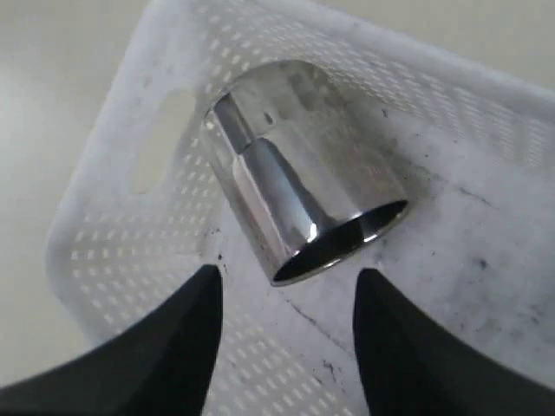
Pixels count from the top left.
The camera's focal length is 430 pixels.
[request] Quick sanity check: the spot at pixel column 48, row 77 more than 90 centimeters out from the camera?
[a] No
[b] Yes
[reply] a
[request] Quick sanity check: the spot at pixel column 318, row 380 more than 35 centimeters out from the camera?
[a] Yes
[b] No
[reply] b
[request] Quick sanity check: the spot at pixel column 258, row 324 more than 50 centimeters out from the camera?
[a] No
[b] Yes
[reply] a
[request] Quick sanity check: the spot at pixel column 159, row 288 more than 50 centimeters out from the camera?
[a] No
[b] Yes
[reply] a
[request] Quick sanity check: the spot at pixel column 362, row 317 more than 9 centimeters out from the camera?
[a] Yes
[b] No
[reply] a
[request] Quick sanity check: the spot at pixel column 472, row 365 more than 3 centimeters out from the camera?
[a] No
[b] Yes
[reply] b
